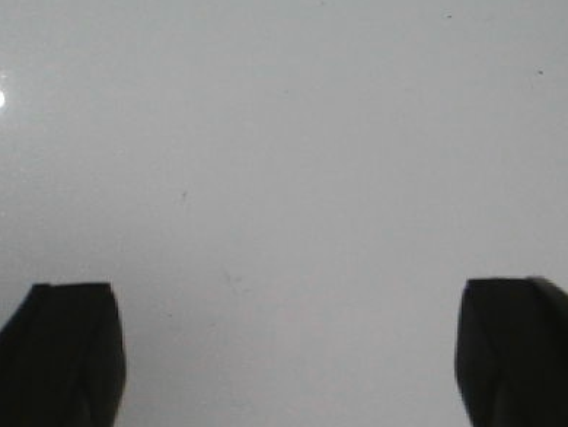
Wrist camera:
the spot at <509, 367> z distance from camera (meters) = 0.10
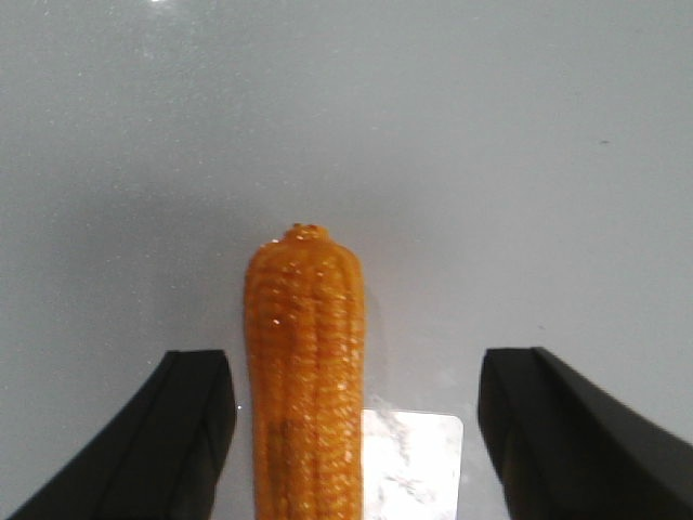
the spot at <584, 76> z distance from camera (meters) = 0.22
